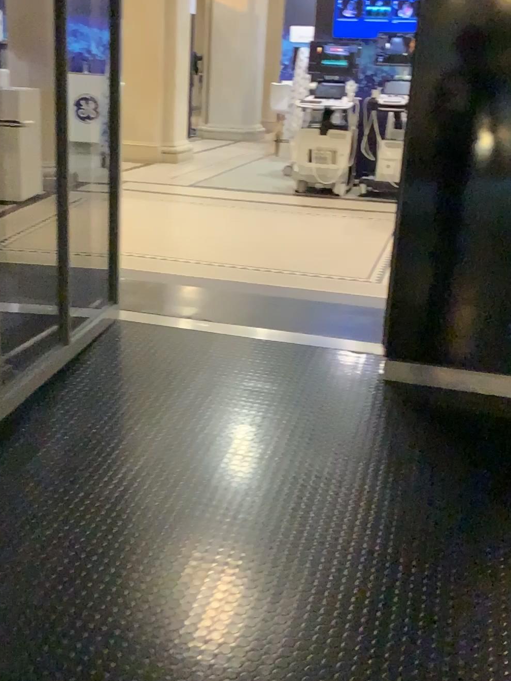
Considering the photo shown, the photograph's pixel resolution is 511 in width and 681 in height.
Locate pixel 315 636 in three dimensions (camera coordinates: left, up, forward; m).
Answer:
(-0.15, -0.73, 2.10)

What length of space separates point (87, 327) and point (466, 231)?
5.61 ft

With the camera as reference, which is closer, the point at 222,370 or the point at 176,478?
the point at 176,478

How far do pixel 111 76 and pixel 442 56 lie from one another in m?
1.53

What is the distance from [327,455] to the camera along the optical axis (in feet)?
9.65

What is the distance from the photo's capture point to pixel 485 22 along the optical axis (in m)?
3.06

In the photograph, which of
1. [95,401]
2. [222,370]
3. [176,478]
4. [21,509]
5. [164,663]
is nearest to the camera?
[164,663]

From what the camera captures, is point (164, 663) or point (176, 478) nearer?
point (164, 663)

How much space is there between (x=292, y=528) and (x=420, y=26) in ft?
6.45

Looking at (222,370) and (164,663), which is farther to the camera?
(222,370)

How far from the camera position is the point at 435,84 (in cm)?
316

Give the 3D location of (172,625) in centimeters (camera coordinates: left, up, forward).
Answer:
(21, -72, 212)

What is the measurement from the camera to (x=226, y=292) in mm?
4670

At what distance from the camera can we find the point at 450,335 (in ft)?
11.3

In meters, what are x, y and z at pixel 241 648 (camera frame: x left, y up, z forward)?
(0.03, -0.75, 2.06)

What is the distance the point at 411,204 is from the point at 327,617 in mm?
1818

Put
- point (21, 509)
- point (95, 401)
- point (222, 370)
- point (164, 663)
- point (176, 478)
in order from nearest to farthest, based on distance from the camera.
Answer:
point (164, 663)
point (21, 509)
point (176, 478)
point (95, 401)
point (222, 370)

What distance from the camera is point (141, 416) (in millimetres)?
3148

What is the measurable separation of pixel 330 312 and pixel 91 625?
2587mm

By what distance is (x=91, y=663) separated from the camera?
198cm

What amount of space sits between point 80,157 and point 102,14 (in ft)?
2.16

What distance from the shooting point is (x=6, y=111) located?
2699 millimetres

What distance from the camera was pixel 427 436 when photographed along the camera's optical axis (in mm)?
3098
